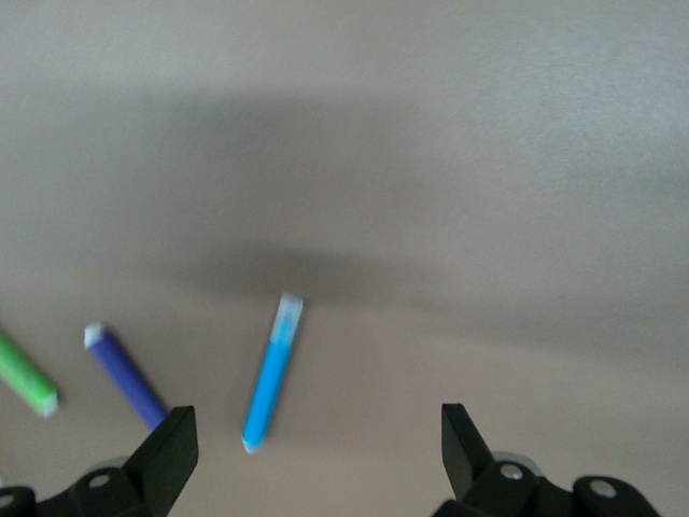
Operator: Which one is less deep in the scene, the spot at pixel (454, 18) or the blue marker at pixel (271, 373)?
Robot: The spot at pixel (454, 18).
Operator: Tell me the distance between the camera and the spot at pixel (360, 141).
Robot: 23.9 cm.
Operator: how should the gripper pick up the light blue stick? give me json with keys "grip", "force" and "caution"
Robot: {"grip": "close the fingers across the middle of the barrel, at right angles to its length", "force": "gentle but firm", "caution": "it's rounded, so it could roll if nudged"}
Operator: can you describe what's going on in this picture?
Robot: a few colourful marker-like sticks are lying on a plain, greyish-beige surface. the black fingers of a gripper poke in from the bottom edge, and a soft shadow falls across the surface.
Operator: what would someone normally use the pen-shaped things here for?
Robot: they look like markers, which are normally used for drawing, colouring or writing.
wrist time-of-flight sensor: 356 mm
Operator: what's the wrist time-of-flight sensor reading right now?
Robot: 356 mm
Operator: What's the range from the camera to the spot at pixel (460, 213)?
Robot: 24.5 cm.
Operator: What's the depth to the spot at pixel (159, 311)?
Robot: 29.6 cm.
